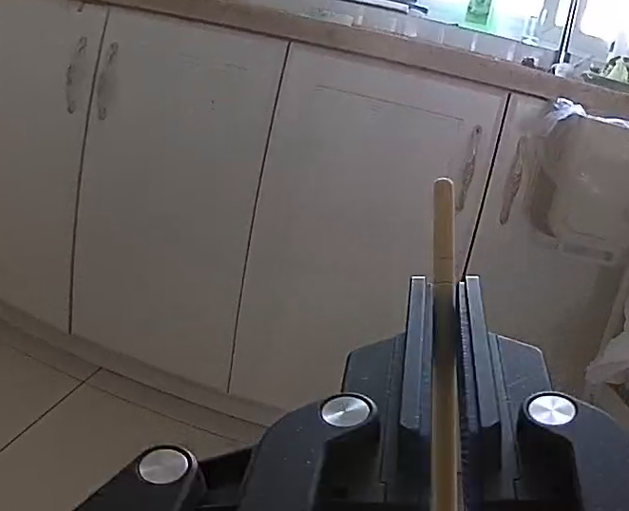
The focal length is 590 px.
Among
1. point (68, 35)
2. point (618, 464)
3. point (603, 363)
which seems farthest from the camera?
point (68, 35)

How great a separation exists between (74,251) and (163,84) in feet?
1.297

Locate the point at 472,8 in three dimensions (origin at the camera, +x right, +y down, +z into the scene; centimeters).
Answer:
(39.2, -62.6, 135.1)

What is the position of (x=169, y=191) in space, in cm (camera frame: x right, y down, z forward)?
(-26.7, -10.8, 104.5)

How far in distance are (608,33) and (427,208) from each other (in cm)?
87.8

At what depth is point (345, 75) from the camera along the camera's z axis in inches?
36.27

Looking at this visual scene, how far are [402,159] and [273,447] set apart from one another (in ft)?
2.906

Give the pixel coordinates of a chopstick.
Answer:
(444, 386)

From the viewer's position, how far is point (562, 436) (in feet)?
0.247

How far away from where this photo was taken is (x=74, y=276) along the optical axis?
1.149m

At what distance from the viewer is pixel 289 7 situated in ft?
4.628

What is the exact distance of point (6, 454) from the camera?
88.8cm

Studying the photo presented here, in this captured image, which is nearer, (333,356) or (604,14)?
(333,356)

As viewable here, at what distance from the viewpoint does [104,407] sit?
109.8 centimetres

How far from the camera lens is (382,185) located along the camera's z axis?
954 millimetres

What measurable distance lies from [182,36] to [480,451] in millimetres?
1006

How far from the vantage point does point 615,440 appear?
0.072 metres

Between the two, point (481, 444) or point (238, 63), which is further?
point (238, 63)
